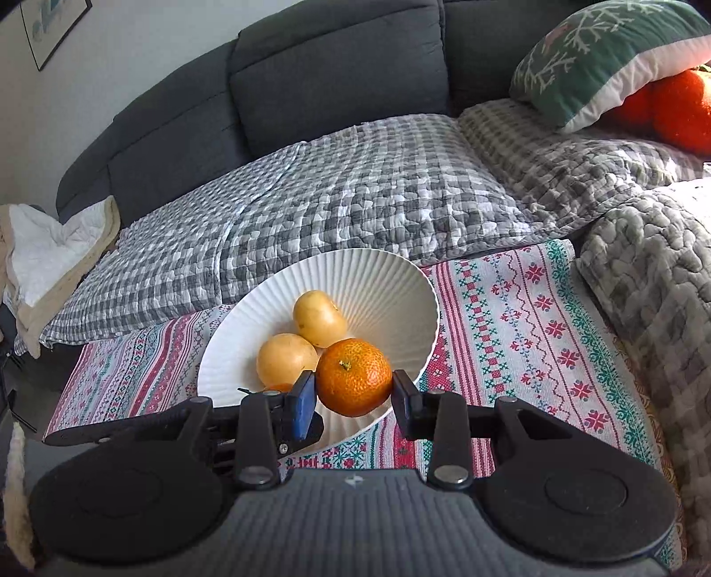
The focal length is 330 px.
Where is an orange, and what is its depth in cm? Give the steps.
Position in the image: (354, 375)
Endpoints: (315, 377), (391, 377)
Size in pixels = 391 - 315 = 76 px
Actual size ≈ 3.1 cm
Depth = focal length × actual size / size in pixels = 330 × 3.1 / 76 = 13.5 cm
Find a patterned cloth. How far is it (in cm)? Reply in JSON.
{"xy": [522, 329], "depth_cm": 22.8}
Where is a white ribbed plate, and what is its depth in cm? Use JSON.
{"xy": [386, 299], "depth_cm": 27.6}
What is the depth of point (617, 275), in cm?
19.7
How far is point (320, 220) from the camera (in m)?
0.364
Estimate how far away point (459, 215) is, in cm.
29.7
